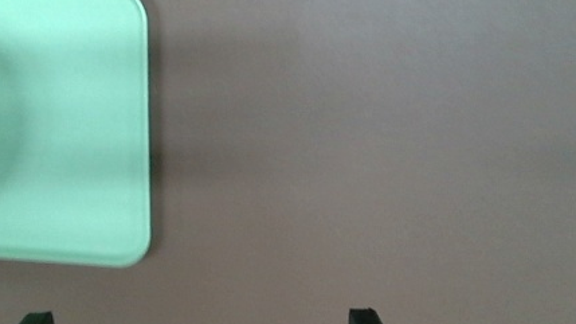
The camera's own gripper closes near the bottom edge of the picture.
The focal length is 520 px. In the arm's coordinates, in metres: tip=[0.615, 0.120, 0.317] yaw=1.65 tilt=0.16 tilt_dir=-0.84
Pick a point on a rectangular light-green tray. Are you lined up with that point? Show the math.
Rectangular light-green tray: at (26, 71)
Spot straight below the gripper: (264, 124)
Error right in the picture ~ -0.220 m
Error up in the picture ~ 0.049 m
Picture right, in the arm's axes = (cos(yaw), sin(yaw)) = (cos(1.65), sin(1.65)) = (-0.079, 0.997)
Picture up, in the arm's axes = (-sin(yaw), cos(yaw)) = (-0.997, -0.079)
Move = error right * picture right + error up * picture up = -0.220 * (-0.079, 0.997) + 0.049 * (-0.997, -0.079) = (-0.031, -0.223) m
New position = tip + move = (0.615, 0.120) + (-0.031, -0.223) = (0.584, -0.103) m
Length of the move = sqrt((-0.031)**2 + (-0.223)**2) = 0.225 m
Lined up (within 0.02 m)? 0.225 >= 0.02, so no
